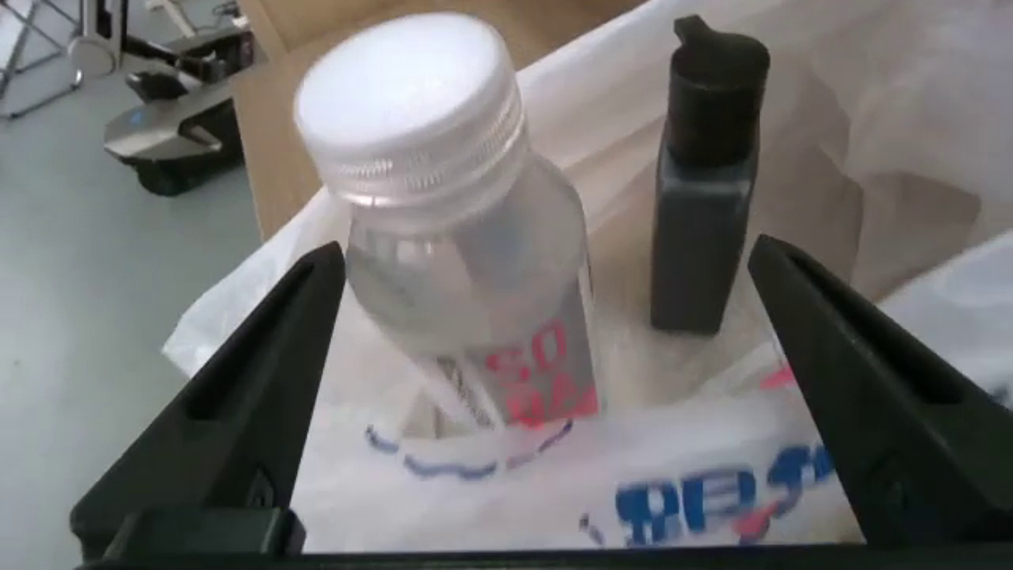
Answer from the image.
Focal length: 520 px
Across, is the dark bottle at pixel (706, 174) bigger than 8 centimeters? No
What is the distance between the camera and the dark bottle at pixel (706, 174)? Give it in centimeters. Roughly 18.9 centimeters
